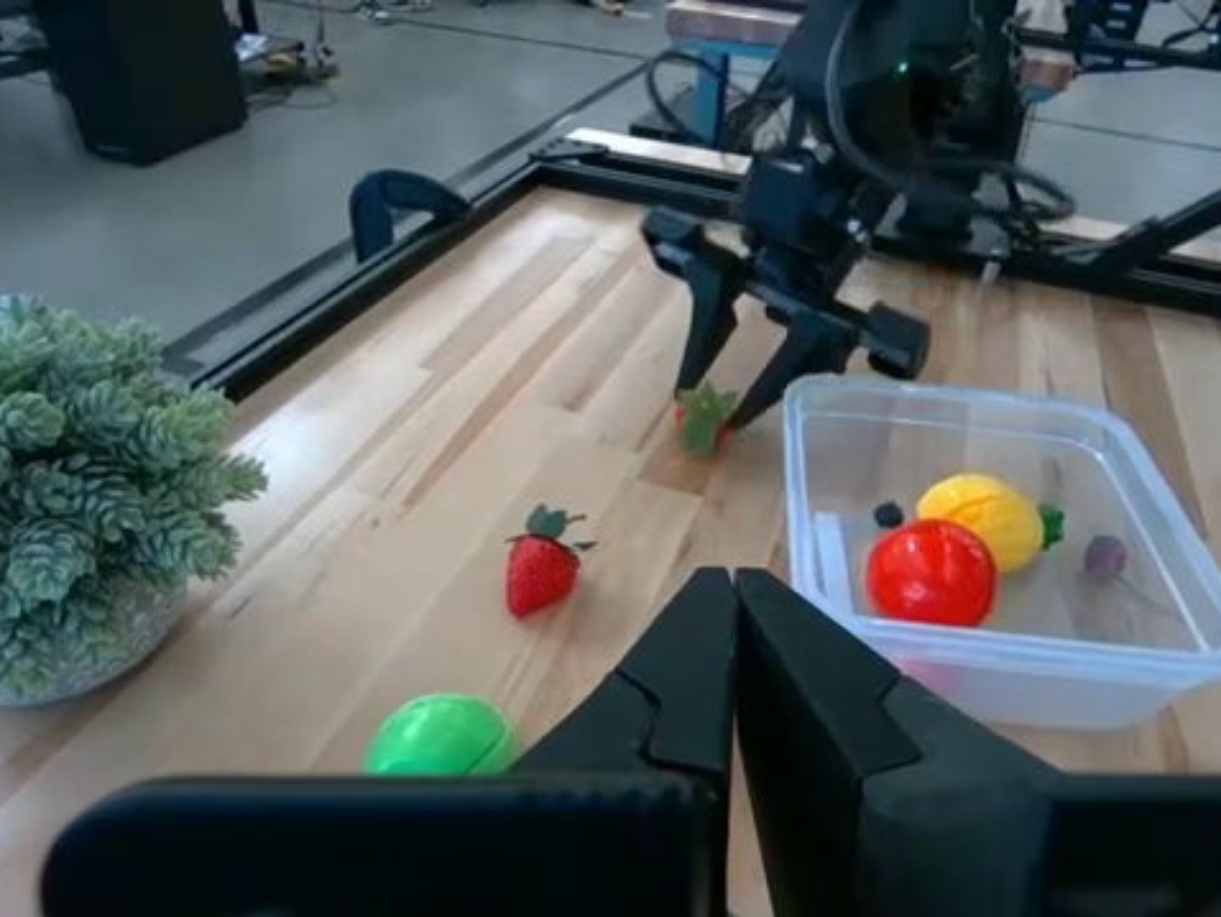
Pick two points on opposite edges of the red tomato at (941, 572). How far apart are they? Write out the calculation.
Actual size: about 5.4 cm
Endpoints: (868, 561), (994, 581)
Apparent size = sqrt((994 - 868)^2 + (581 - 561)^2) = 128 px
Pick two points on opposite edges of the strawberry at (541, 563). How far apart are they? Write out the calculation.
Actual size: about 5.3 cm
Endpoints: (516, 616), (566, 515)
Apparent size = sqrt((566 - 516)^2 + (616 - 515)^2) = 113 px
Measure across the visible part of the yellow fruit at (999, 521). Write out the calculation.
Actual size: about 5.5 cm
Endpoints: (942, 482), (1041, 550)
Apparent size = sqrt((1041 - 942)^2 + (550 - 482)^2) = 120 px
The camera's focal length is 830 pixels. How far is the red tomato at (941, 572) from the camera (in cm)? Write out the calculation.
Depth = focal length * actual size / apparent size = 830 * 5.4 / 128 = 35.0 cm
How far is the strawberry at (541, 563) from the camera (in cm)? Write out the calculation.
Depth = focal length * actual size / apparent size = 830 * 5.3 / 113 = 38.9 cm
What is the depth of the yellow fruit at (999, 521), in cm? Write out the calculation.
Depth = focal length * actual size / apparent size = 830 * 5.5 / 120 = 38.0 cm
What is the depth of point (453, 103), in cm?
389.7
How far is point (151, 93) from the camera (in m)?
3.03
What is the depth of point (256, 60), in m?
3.63
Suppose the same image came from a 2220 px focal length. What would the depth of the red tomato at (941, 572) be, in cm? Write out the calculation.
Depth = focal length * actual size / apparent size = 2220 * 5.4 / 128 = 93.7 cm
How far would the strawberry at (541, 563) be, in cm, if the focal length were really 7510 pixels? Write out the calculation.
Depth = focal length * actual size / apparent size = 7510 * 5.3 / 113 = 352.2 cm
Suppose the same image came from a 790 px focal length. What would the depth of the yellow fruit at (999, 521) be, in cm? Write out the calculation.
Depth = focal length * actual size / apparent size = 790 * 5.5 / 120 = 36.2 cm
